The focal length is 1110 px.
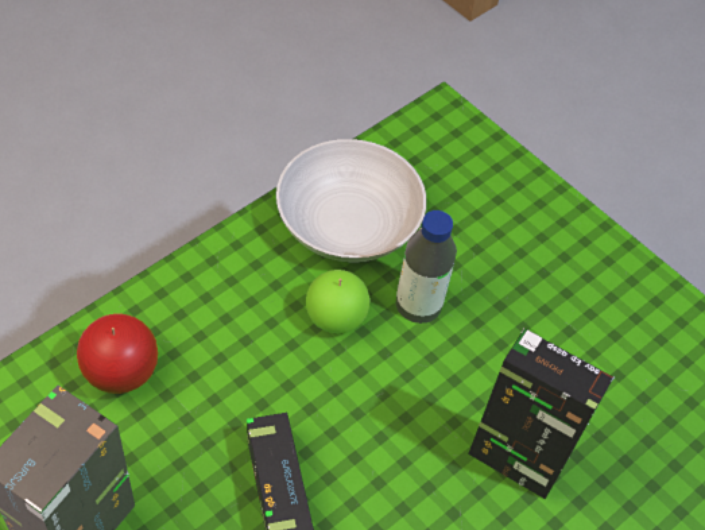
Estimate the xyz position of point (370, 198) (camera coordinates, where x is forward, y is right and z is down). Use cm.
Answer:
(128.1, 2.0, -7.6)

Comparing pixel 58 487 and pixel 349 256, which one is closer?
pixel 58 487

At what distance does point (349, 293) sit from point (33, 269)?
103.1cm

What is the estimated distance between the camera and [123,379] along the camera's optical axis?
1.071 meters

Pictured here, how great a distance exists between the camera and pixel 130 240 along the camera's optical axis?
2.042 m

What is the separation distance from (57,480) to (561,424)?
433 millimetres

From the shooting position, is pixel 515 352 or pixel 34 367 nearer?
pixel 515 352

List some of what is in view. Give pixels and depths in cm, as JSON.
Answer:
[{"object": "box", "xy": [61, 483], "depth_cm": 87.7}, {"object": "bottle", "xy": [426, 269], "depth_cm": 111.2}]

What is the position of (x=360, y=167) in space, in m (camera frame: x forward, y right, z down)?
(1.287, 0.009, -0.112)

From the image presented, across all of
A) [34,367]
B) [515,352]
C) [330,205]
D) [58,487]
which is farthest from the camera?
[330,205]

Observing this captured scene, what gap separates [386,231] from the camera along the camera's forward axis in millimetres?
1256

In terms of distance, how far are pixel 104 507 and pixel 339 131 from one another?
136.0cm

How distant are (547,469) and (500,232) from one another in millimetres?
323

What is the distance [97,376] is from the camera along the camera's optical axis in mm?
1069

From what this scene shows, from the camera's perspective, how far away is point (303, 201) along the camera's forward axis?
4.146 ft

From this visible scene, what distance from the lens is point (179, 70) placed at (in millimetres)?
2299

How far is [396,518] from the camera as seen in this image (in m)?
1.066

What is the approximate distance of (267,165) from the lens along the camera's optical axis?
217.1 cm
